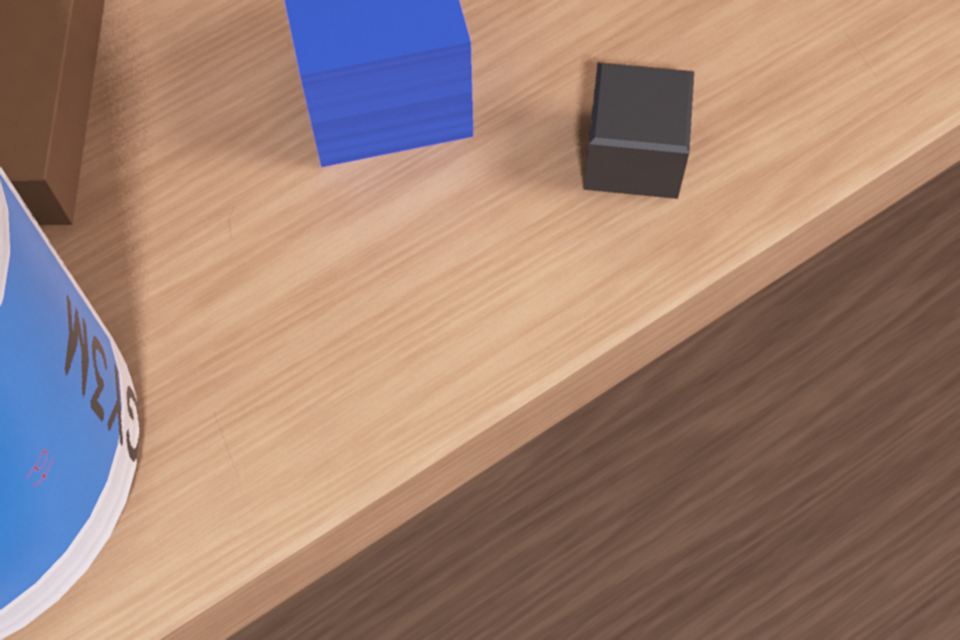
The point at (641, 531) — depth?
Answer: 118.6 centimetres.
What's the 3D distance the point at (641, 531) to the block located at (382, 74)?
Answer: 96.1 centimetres.
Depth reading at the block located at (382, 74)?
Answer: 27.2 centimetres.
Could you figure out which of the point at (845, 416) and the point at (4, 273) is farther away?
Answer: The point at (845, 416).
